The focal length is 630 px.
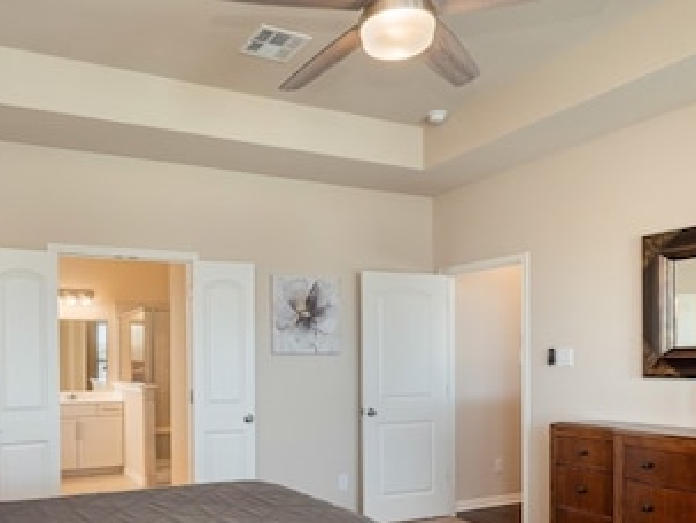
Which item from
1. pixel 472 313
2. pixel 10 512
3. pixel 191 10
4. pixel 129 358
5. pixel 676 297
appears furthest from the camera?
pixel 129 358

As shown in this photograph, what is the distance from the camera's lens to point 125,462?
6.54 metres

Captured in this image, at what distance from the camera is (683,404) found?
3.69m

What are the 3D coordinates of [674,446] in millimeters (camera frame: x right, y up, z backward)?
(1590, -944, -3287)

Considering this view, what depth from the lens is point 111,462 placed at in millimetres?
6500

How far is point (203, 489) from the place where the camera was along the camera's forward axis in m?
2.58

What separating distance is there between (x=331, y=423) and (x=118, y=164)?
245 cm

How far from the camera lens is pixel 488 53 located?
3.84 metres

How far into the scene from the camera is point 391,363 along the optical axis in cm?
503

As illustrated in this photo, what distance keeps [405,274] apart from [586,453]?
2.05m

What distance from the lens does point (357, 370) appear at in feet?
16.3

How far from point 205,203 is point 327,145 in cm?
93

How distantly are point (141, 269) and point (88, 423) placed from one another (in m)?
1.90

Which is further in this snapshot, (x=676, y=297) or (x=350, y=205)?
(x=350, y=205)

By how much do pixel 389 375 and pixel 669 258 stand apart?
6.71ft

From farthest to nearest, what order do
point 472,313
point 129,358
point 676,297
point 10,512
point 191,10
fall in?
point 129,358
point 472,313
point 676,297
point 191,10
point 10,512

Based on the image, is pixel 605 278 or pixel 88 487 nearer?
pixel 605 278

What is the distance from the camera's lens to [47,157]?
3.99m

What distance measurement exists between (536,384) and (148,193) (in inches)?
117

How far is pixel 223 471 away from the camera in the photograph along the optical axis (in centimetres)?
416

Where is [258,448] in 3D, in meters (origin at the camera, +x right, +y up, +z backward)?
(-0.67, -1.38, -4.45)

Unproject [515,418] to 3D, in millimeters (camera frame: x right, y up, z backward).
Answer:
(1497, -1477, -5903)

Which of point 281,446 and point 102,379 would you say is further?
point 102,379
